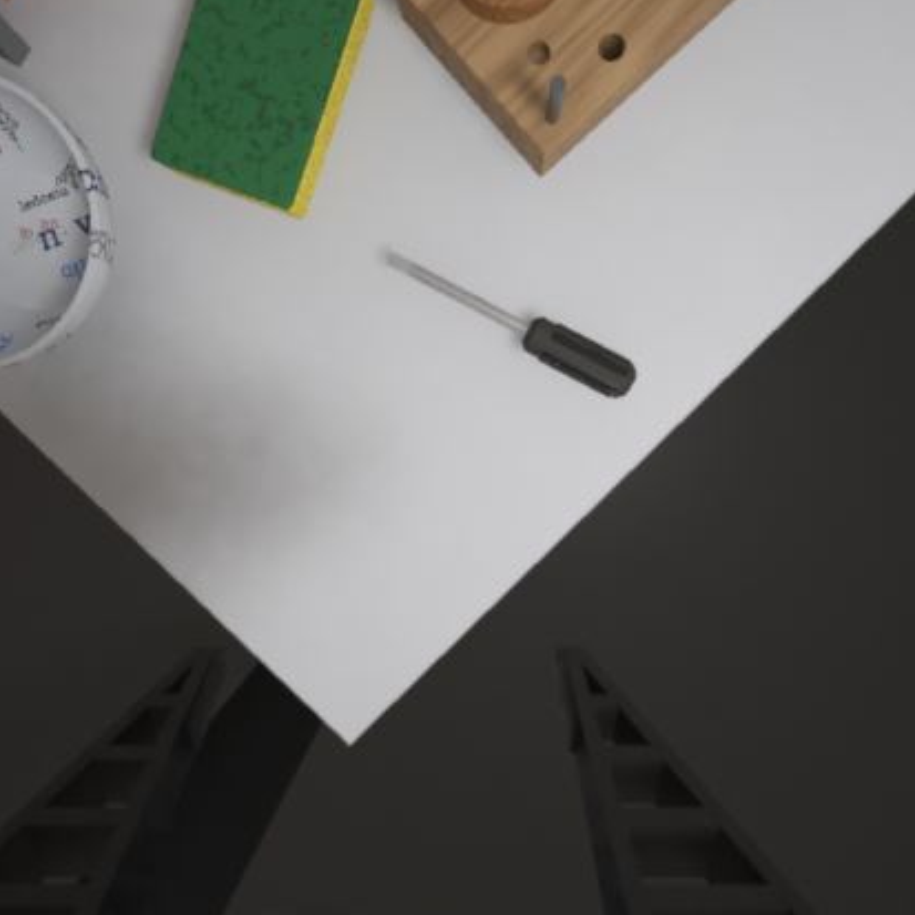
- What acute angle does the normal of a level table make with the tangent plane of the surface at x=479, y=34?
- around 89 degrees
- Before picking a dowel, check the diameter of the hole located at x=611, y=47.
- around 1.0 cm
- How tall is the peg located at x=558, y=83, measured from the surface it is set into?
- around 3.2 cm
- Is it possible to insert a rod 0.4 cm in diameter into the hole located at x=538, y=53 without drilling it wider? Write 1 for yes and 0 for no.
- 1
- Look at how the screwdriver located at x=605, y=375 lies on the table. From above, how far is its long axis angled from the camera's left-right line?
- around 28 degrees
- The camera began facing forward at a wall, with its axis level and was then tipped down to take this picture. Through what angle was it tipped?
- around 81 degrees
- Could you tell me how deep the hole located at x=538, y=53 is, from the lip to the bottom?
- around 0.9 cm
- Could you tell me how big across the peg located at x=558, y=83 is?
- around 0.6 cm
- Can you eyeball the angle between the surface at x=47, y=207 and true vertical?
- around 90 degrees
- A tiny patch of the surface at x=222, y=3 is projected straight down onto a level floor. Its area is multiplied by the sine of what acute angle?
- around 90 degrees
